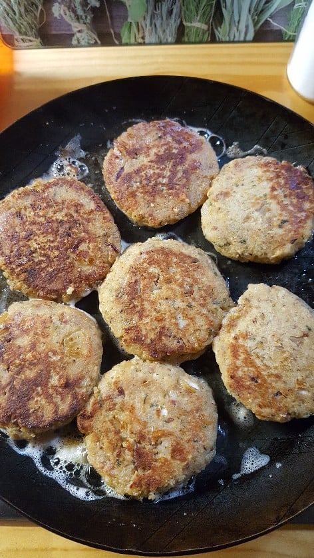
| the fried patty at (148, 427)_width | 80 millimeters |
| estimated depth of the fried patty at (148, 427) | 340 millimeters |
